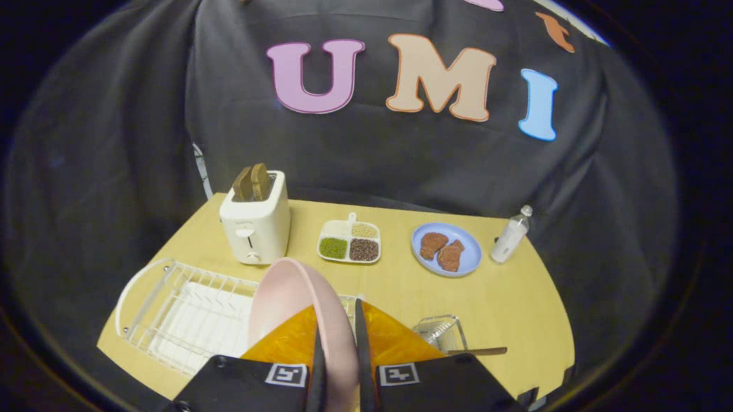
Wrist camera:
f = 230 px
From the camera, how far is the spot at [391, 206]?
roughly 88.3 centimetres
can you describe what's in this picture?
a gripper holds a pink dish over a yellowish table with a white toaster, a dish rack, a divided tray, a blue plate of food and a bottle, in front of a dark cloth with colourful letters.
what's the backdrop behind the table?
a dark cloth with colourful letters
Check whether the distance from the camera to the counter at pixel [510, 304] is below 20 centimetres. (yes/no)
no
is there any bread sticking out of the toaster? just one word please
yes
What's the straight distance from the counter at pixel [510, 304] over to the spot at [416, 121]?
roughly 66.3 centimetres
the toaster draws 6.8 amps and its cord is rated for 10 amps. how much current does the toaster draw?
6.8 amps
